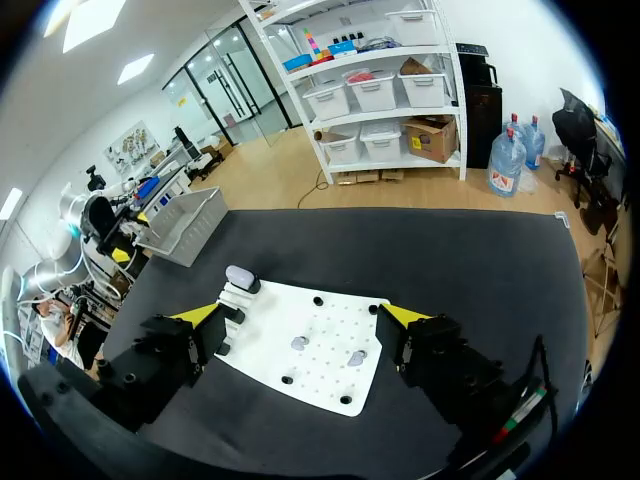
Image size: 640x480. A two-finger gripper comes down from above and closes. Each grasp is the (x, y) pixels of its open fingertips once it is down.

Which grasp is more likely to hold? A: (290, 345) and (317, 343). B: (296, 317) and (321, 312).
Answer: A

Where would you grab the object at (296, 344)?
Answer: [[285, 348], [323, 347]]

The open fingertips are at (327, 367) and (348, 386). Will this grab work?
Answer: No

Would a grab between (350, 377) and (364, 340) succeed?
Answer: Yes

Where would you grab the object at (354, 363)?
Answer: [[347, 350], [368, 368]]

